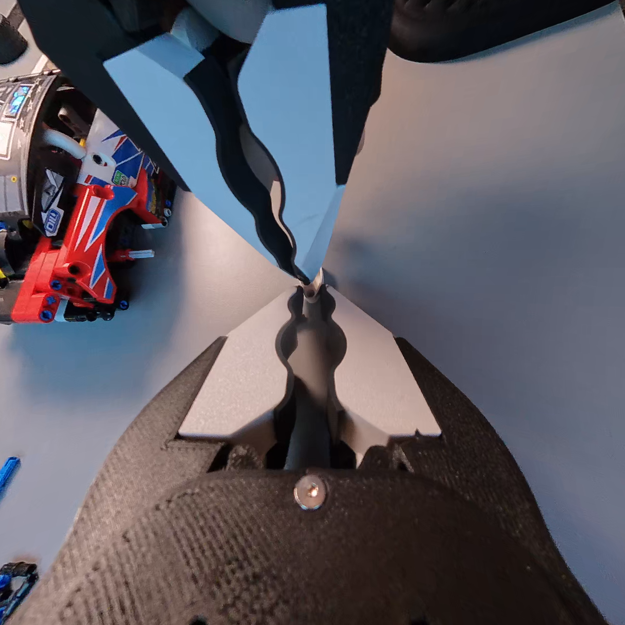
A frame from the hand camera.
Q: Which has the lower depth value, the large black tyre @ (x=23, y=142) or the spot at pixel (x=241, y=202)? Reply in plain English.
A: The spot at pixel (x=241, y=202).
Q: How long would a straight line from the spot at pixel (x=108, y=241) to the table @ (x=490, y=270) be? Reply in plain English.
A: I'd say 9 inches.
Q: What distance separates the table @ (x=490, y=270) from the camera? Reply in plain English.
A: The table @ (x=490, y=270) sits about 6 inches away.
Q: Let me know the depth of the spot at pixel (x=314, y=441). Reply in plain English.
A: Looks like 5 inches.
Q: Depth check: is the blue lego beam @ (x=9, y=473) in front of the spot at pixel (x=510, y=82) from the camera's point of view?
A: yes
